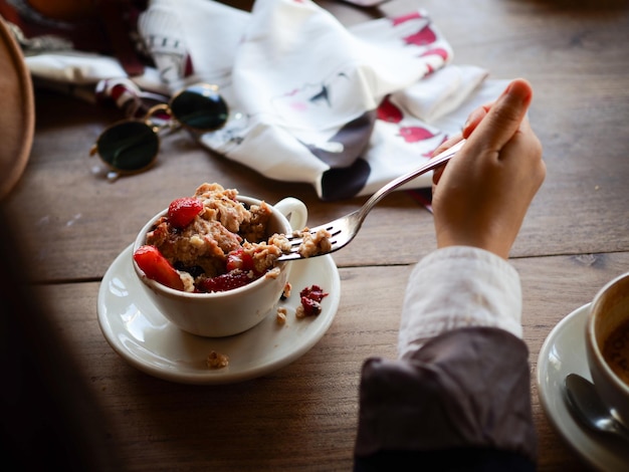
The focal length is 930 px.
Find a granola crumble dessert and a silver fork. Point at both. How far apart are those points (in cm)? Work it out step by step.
Granola crumble dessert: pixel (212, 242), depth ~ 57.1 cm
Silver fork: pixel (358, 216), depth ~ 59.0 cm
Difference in the image plane ~ 9.2 cm
Depth difference = 59.0 - 57.1 = 1.9 cm
Straight-line distance = sqrt(difference in the image plane**2 + depth difference**2) = sqrt(9.2**2 + 1.9**2) = 9.4 cm
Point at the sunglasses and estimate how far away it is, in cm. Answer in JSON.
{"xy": [159, 118], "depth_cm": 84.1}
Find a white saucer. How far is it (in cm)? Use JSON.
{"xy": [192, 350], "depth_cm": 57.2}
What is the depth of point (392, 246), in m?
0.675
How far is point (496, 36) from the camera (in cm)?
92.6
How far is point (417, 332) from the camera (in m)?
0.506
